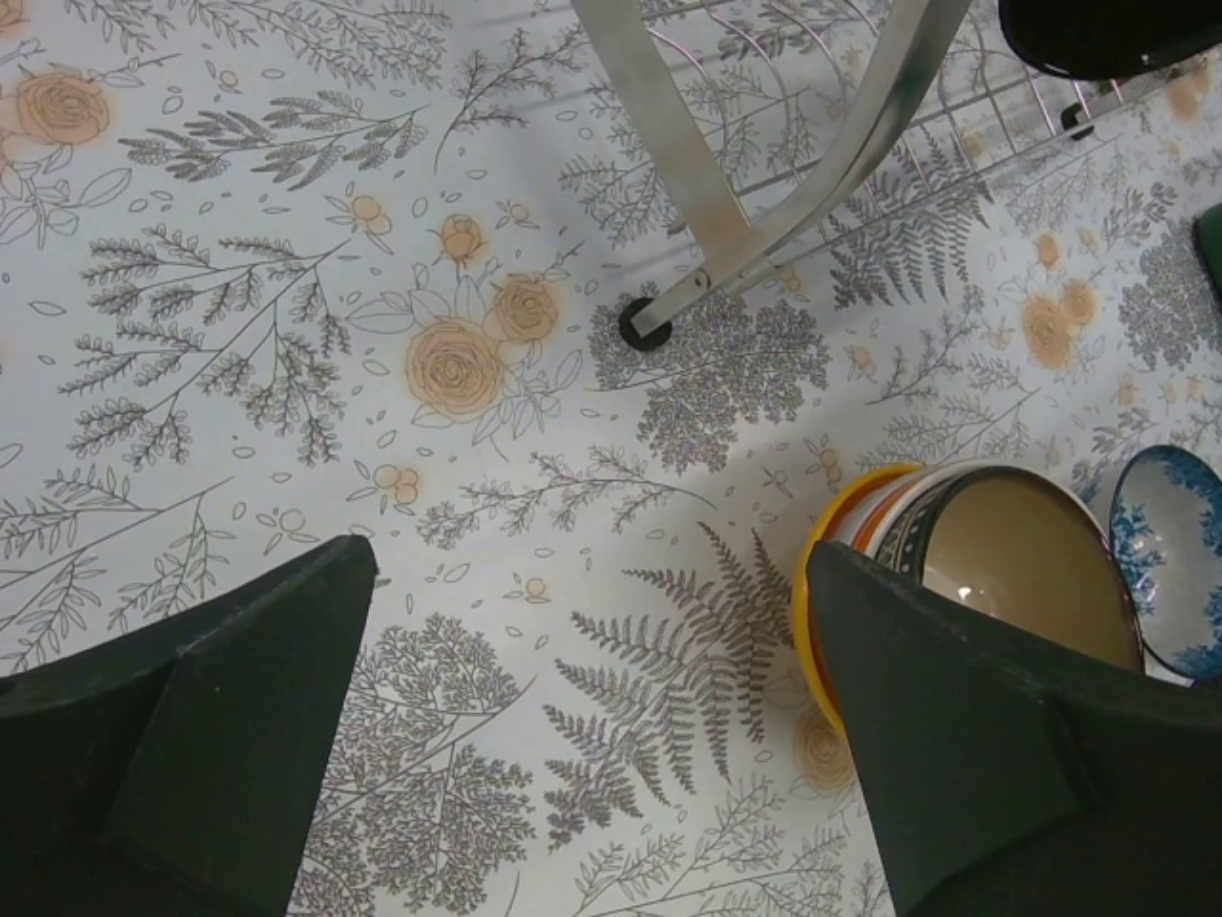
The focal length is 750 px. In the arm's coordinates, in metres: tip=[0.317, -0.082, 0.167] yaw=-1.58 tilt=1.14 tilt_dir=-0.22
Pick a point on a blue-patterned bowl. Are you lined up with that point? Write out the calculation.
Blue-patterned bowl: pixel (1165, 520)
Going straight down, the gripper lands at: (432, 591)
Error right in the image ≈ 0.409 m
Error up in the image ≈ 0.048 m
Image right, in the arm's axes = (cos(yaw), sin(yaw)) = (cos(-1.58), sin(-1.58)) = (-0.009, -1.000)
Image up, in the arm's axes = (-sin(yaw), cos(yaw)) = (1.000, -0.009)
Move = error right × image right + error up × image up = 0.409 × (-0.009, -1.000) + 0.048 × (1.000, -0.009) = (0.044, -0.409) m
New position = tip + move = (0.317, -0.082) + (0.044, -0.409) = (0.361, -0.491) m
Length of the move = √(0.044² + (-0.409)²) = 0.411 m
Lined up (within 0.02 m)? 0.411 ≥ 0.02, so no
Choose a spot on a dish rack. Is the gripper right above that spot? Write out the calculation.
Dish rack: pixel (944, 109)
Going straight down, the gripper lands at: (432, 591)
Error right in the image ≈ 0.287 m
Error up in the image ≈ 0.292 m
Image right, in the arm's axes = (cos(yaw), sin(yaw)) = (cos(-1.58), sin(-1.58)) = (-0.009, -1.000)
Image up, in the arm's axes = (-sin(yaw), cos(yaw)) = (1.000, -0.009)
Move = error right × image right + error up × image up = 0.287 × (-0.009, -1.000) + 0.292 × (1.000, -0.009) = (0.289, -0.290) m
New position = tip + move = (0.317, -0.082) + (0.289, -0.290) = (0.606, -0.372) m
Length of the move = √(0.289² + (-0.290)²) = 0.409 m
Lined up (within 0.02 m)? 0.409 ≥ 0.02, so no
